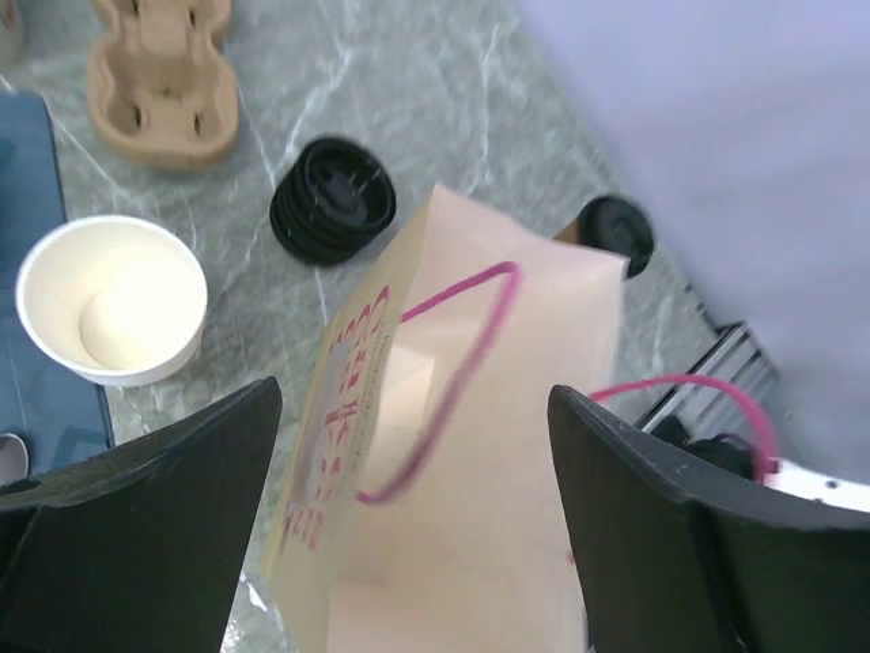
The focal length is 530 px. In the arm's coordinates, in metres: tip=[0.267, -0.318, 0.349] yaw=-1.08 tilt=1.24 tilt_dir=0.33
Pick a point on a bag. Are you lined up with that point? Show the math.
Bag: pixel (400, 554)
Where the gripper would land, going straight down: (258, 465)
Gap right in the picture ≈ 0.127 m
Gap up in the picture ≈ -0.070 m
Picture right, in the arm's axes = (cos(yaw), sin(yaw)) = (cos(-1.08), sin(-1.08)) = (0.471, -0.882)
Picture up, in the arm's axes = (-sin(yaw), cos(yaw)) = (0.882, 0.471)
Move = gap right × picture right + gap up × picture up = 0.127 × (0.471, -0.882) + (-0.070) × (0.882, 0.471) = (-0.002, -0.145) m
Goal = tip + move = (0.267, -0.318) + (-0.002, -0.145) = (0.265, -0.463) m
Distance to move = √((-0.002)² + (-0.145)²) = 0.145 m
Lined up (within 0.02 m)? 0.145 ≥ 0.02, so no
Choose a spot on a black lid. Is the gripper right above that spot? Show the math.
Black lid: pixel (612, 223)
Where the gripper would land, going straight down: (258, 465)
Gap right in the picture ≈ 0.289 m
Gap up in the picture ≈ 0.232 m
Picture right, in the arm's axes = (cos(yaw), sin(yaw)) = (cos(-1.08), sin(-1.08)) = (0.471, -0.882)
Picture up, in the arm's axes = (-sin(yaw), cos(yaw)) = (0.882, 0.471)
Move = gap right × picture right + gap up × picture up = 0.289 × (0.471, -0.882) + 0.232 × (0.882, 0.471) = (0.341, -0.146) m
Goal = tip + move = (0.267, -0.318) + (0.341, -0.146) = (0.608, -0.464) m
Distance to move = √(0.341² + (-0.146)²) = 0.371 m
Lined up (within 0.02 m)? 0.371 ≥ 0.02, so no
